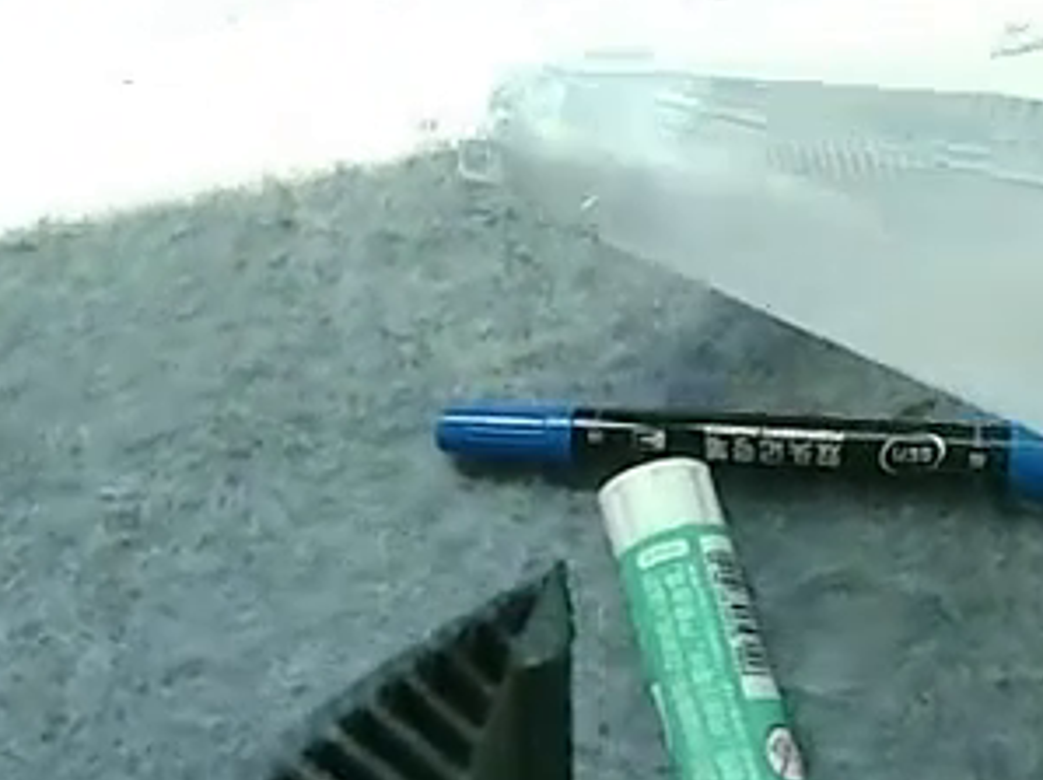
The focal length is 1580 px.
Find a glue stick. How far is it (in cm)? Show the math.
Pixel: (736, 757)
Opposite edges: (666, 735), (780, 699)
Size in the image = √((780 − 666)² + (735 − 699)²) = 120 px
Physical size ≈ 1.9 cm
Depth = focal length × physical size / size in the image = 1580 × 1.9 / 120 = 25.0 cm
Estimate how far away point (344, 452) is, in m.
0.29
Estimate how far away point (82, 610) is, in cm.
28.6
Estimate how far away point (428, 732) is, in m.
0.11
